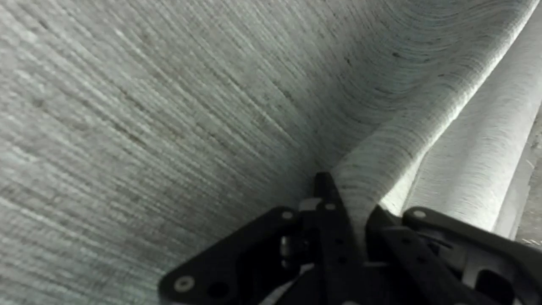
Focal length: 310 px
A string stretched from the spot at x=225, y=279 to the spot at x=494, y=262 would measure 8 cm.
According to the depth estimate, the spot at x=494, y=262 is 10 cm from the camera.
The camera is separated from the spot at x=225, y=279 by 9 cm.
